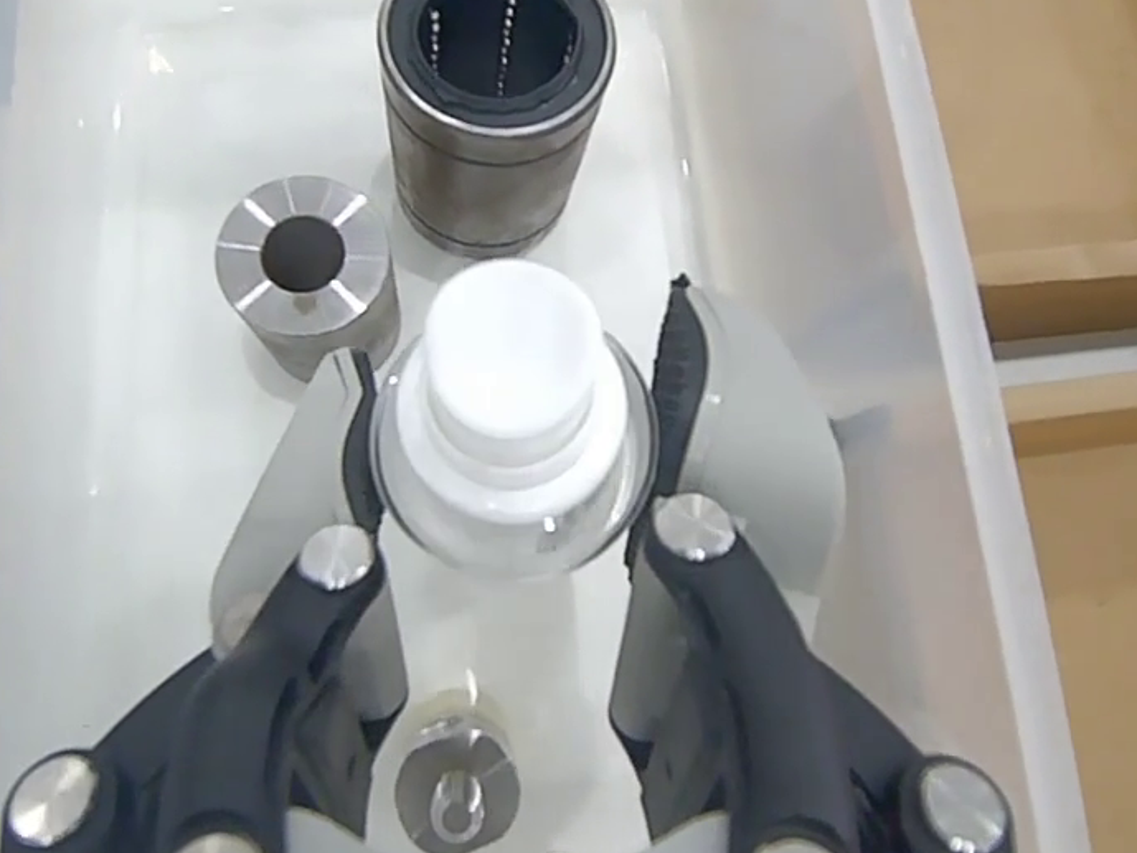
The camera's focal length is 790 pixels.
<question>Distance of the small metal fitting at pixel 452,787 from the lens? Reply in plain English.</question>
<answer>The z-distance from the camera to the small metal fitting at pixel 452,787 is 15.0 cm.</answer>
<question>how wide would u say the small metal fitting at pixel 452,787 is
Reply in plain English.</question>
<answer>The width of the small metal fitting at pixel 452,787 is 2.4 cm.</answer>
